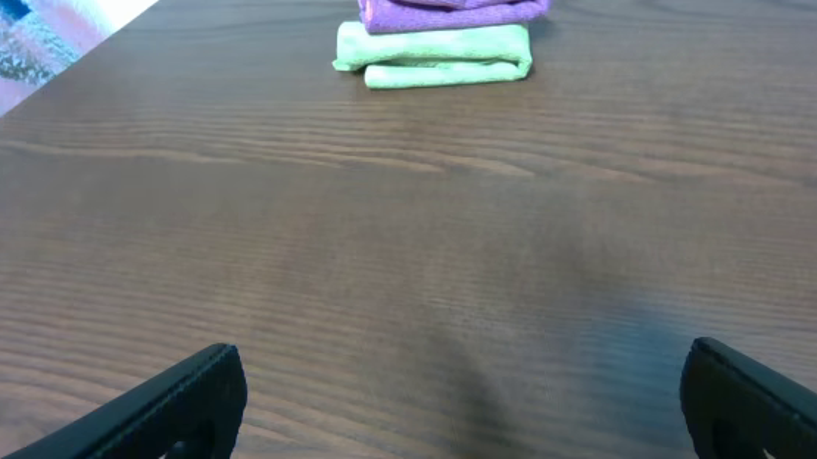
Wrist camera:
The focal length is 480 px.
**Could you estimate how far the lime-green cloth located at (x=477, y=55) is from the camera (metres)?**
About 0.383 meters

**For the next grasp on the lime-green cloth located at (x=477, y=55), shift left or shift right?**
Right

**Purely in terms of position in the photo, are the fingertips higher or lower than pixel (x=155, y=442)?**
Higher

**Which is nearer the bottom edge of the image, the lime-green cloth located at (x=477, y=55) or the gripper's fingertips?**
The gripper's fingertips

